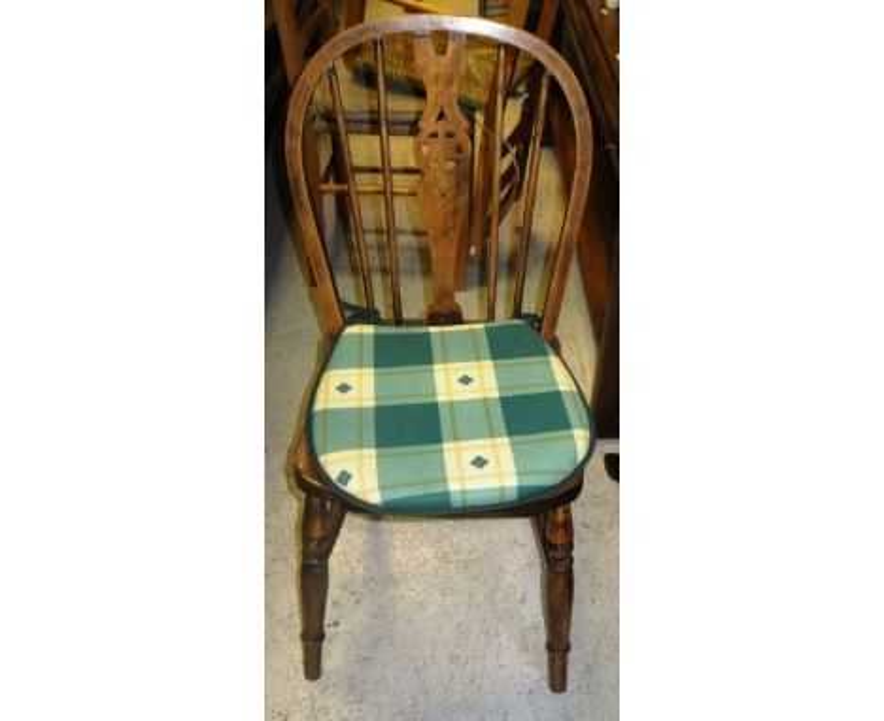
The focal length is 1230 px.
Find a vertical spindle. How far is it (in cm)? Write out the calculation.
Pixel: (386, 182)
Endpoints: (378, 38), (397, 321)
Span in pixels = sqrt((397 - 378)^2 + (321 - 38)^2) = 284 px
Real span: about 42.0 cm
Depth = focal length * real span / span in pixels = 1230 * 42.0 / 284 = 181.9 cm
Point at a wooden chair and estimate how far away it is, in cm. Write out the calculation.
Pixel: (439, 361)
Endpoints: (427, 16), (552, 689)
Span in pixels = sqrt((552 - 427)^2 + (689 - 16)^2) = 685 px
Real span: about 97.0 cm
Depth = focal length * real span / span in pixels = 1230 * 97.0 / 685 = 174.2 cm
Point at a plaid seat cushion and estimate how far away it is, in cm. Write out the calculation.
Pixel: (444, 416)
Endpoints: (308, 416), (588, 416)
Span in pixels = 588 - 308 = 280 px
Real span: about 38.9 cm
Depth = focal length * real span / span in pixels = 1230 * 38.9 / 280 = 170.9 cm
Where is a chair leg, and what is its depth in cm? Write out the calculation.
Pixel: (558, 589)
Endpoints: (556, 508), (560, 691)
Span in pixels = sqrt((560 - 556)^2 + (691 - 508)^2) = 183 px
Real span: about 26.9 cm
Depth = focal length * real span / span in pixels = 1230 * 26.9 / 183 = 180.8 cm
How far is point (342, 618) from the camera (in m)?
2.078
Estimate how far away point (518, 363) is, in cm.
180.6
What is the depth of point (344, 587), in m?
2.127
